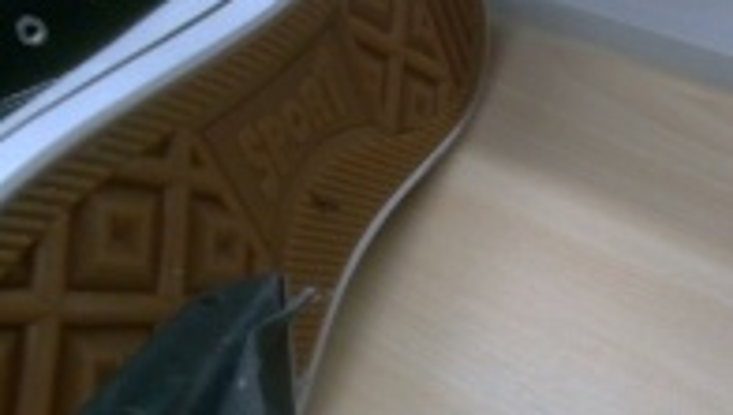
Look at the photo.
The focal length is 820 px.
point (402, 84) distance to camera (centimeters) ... 21
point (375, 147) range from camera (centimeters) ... 20
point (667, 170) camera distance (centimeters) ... 21
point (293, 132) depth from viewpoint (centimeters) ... 18
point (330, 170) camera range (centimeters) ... 19
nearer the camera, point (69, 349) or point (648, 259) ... point (69, 349)
